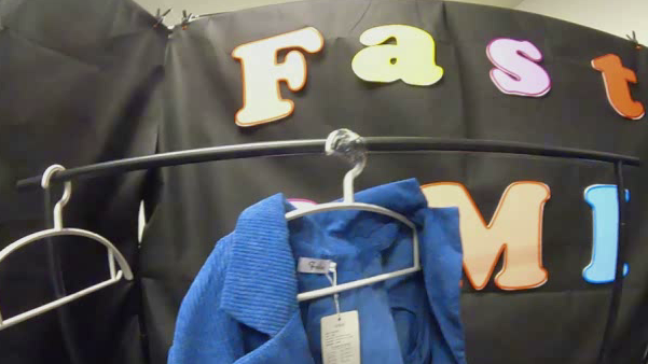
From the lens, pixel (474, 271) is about 73 cm away.
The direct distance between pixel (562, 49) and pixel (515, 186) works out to 58 cm.
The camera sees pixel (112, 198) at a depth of 74 cm.
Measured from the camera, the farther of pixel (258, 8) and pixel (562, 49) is pixel (258, 8).
